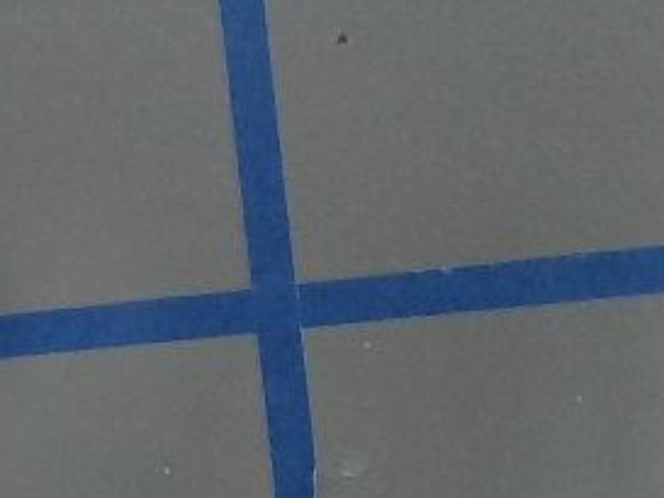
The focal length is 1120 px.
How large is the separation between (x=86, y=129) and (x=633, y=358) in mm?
130

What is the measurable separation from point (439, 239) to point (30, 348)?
0.096 metres

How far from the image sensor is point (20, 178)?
25.2cm

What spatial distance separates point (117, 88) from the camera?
0.249 metres

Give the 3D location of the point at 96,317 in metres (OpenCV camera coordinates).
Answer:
(-0.054, 0.016, 0.253)

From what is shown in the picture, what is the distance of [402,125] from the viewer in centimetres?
24.7

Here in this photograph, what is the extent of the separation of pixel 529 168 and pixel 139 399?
0.330 feet

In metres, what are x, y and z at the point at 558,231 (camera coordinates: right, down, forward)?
(0.048, -0.004, 0.247)

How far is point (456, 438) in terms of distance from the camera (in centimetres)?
25.1

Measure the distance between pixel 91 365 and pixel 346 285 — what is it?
0.061m

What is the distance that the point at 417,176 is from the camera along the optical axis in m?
0.248

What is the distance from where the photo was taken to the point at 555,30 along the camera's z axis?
0.244 metres

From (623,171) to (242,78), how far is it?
0.276 ft

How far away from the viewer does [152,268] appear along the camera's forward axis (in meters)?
0.252

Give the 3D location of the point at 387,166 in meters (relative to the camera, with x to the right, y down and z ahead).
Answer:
(0.012, -0.018, 0.248)

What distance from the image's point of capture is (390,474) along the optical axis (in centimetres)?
25.3

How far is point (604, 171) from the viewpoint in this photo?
0.807ft

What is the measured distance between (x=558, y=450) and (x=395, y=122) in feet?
0.260
